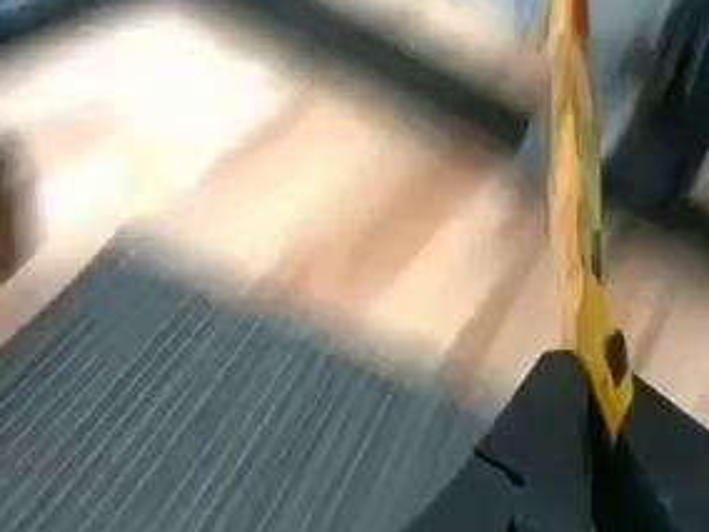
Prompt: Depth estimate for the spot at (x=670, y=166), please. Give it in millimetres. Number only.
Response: 498

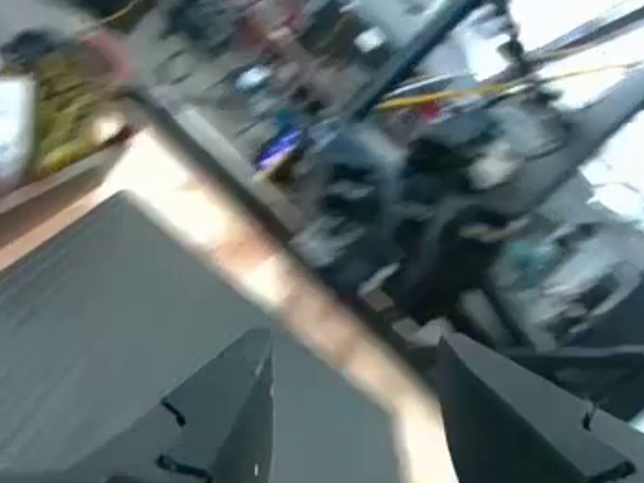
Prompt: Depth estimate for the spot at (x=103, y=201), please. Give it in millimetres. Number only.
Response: 374

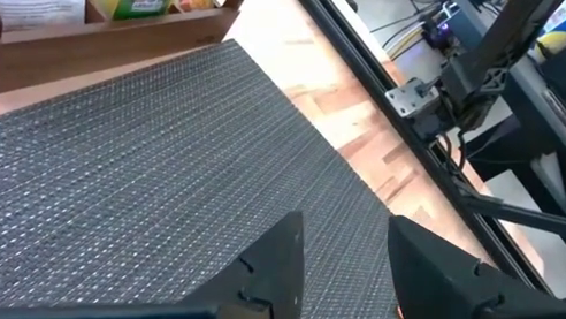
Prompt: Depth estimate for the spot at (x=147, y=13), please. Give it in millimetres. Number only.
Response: 341

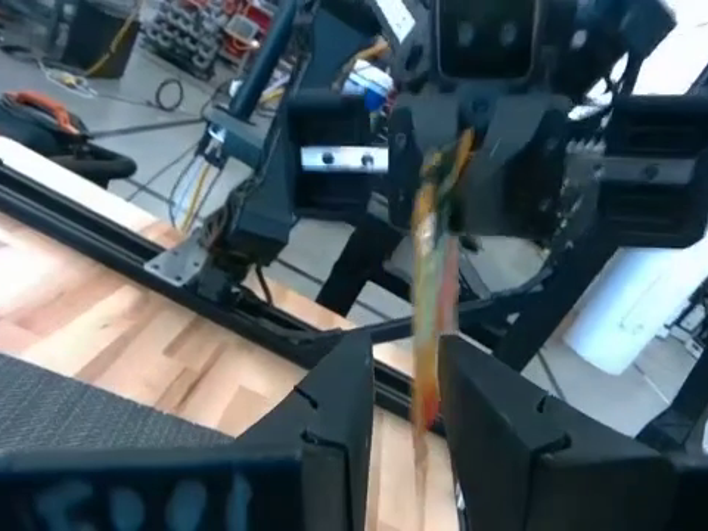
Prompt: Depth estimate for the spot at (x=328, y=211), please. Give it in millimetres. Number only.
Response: 247

